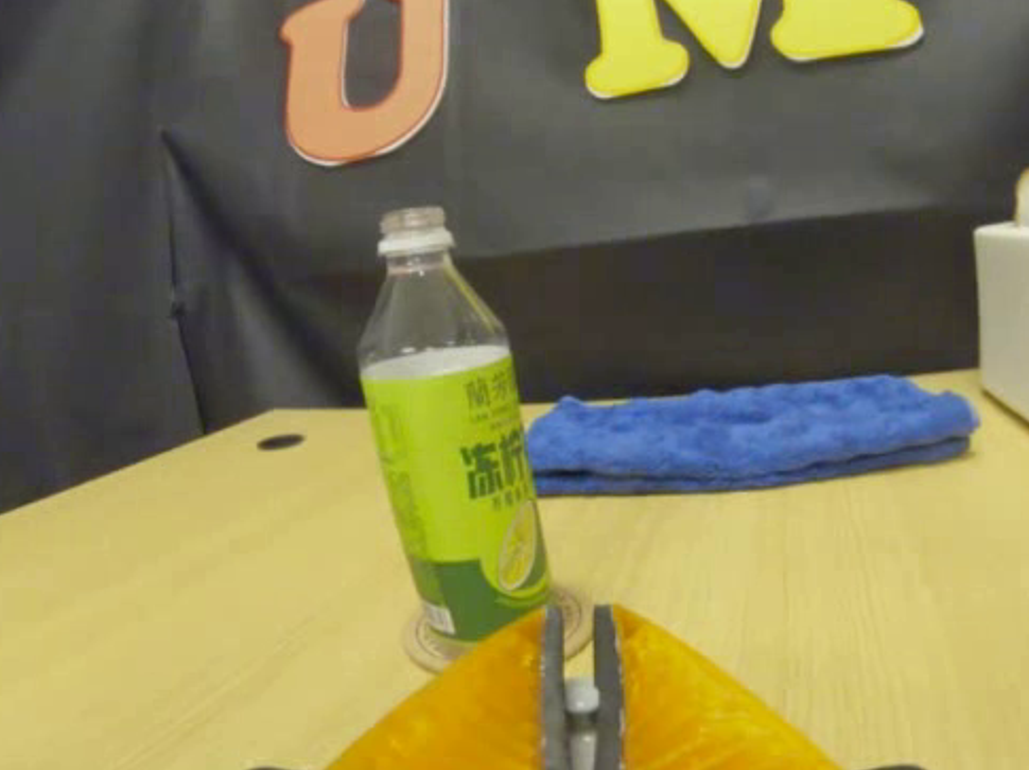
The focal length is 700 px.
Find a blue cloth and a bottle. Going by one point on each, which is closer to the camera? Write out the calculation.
Blue cloth: pixel (773, 433), depth: about 50.1 cm
Bottle: pixel (442, 391), depth: about 25.4 cm
Compare the depths: 25.4 < 50.1
Answer: bottle
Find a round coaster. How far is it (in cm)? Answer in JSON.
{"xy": [423, 641], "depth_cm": 30.3}
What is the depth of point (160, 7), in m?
0.959
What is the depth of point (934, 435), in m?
0.448
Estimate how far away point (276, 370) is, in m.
1.051
